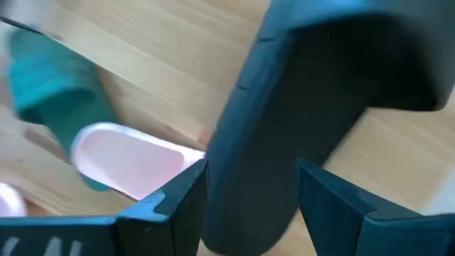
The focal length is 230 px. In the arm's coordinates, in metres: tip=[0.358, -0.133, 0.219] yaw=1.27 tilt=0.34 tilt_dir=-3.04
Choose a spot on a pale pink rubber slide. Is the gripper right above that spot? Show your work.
Pale pink rubber slide: pixel (131, 161)
Going straight down, the gripper lands at: (260, 134)
Error right in the picture ~ -0.166 m
Error up in the picture ~ -0.034 m
Picture right, in the arm's axes = (cos(yaw), sin(yaw)) = (cos(1.27), sin(1.27)) = (0.296, 0.955)
Picture up, in the arm's axes = (-sin(yaw), cos(yaw)) = (-0.955, 0.296)
Move = error right * picture right + error up * picture up = -0.166 * (0.296, 0.955) + (-0.034) * (-0.955, 0.296) = (-0.017, -0.169) m
Goal = tip + move = (0.358, -0.133) + (-0.017, -0.169) = (0.341, -0.302) m
Length of the move = sqrt((-0.017)**2 + (-0.169)**2) = 0.170 m
Lined up (within 0.02 m)? 0.170 >= 0.02, so no
